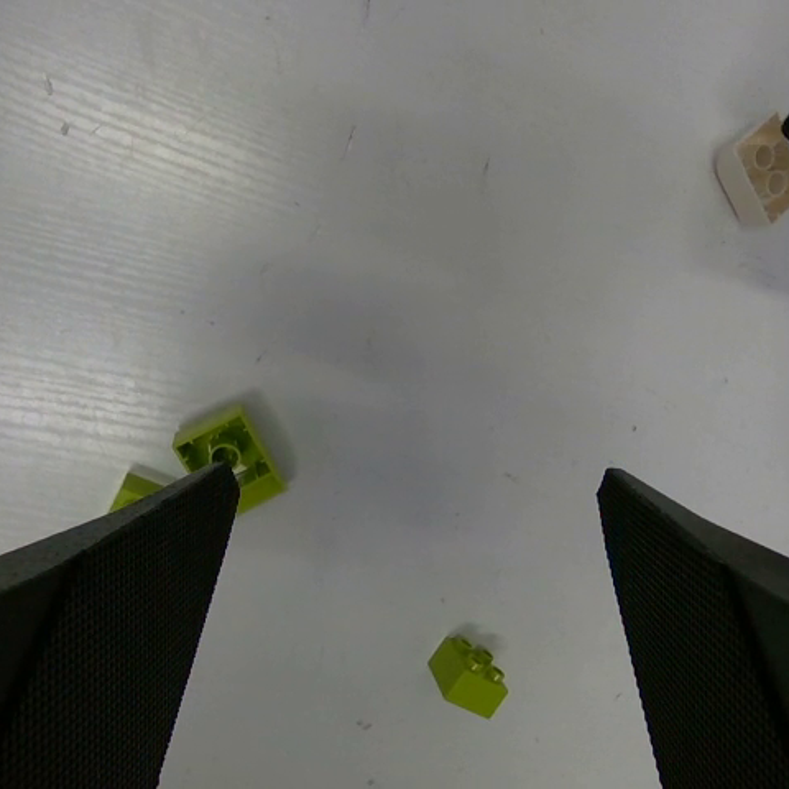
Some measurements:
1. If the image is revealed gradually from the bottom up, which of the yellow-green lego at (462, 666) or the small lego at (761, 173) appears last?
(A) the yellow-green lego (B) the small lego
B
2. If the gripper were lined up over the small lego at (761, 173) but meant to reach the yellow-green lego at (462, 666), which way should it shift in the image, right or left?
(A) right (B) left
B
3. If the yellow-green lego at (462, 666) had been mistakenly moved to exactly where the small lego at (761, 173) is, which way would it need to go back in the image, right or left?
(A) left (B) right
A
